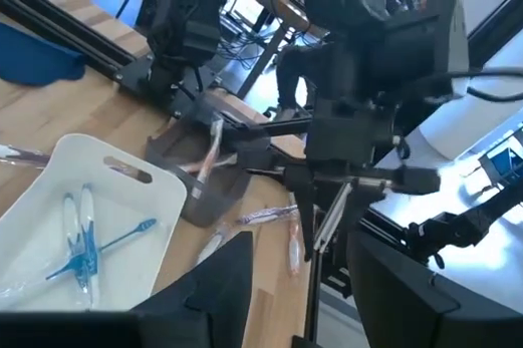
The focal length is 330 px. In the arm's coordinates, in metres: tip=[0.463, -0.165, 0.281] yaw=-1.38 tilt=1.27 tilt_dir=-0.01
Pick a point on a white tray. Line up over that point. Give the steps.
White tray: pixel (20, 251)
Where the gripper would land: below the image
Error right in the image ≈ -0.131 m
Error up in the image ≈ 0.125 m
Image right, in the arm's axes = (cos(yaw), sin(yaw)) = (cos(-1.38), sin(-1.38)) = (0.190, -0.982)
Image up, in the arm's axes = (-sin(yaw), cos(yaw)) = (0.982, 0.190)
Move = error right × image right + error up × image up = -0.131 × (0.190, -0.982) + 0.125 × (0.982, 0.190) = (0.098, 0.152) m
Target = tip + move = (0.463, -0.165) + (0.098, 0.152) = (0.561, -0.013) m
Distance to move = √(0.098² + 0.152²) = 0.181 m
Lined up to begin with (within 0.02 m)? 0.181 ≥ 0.02, so no
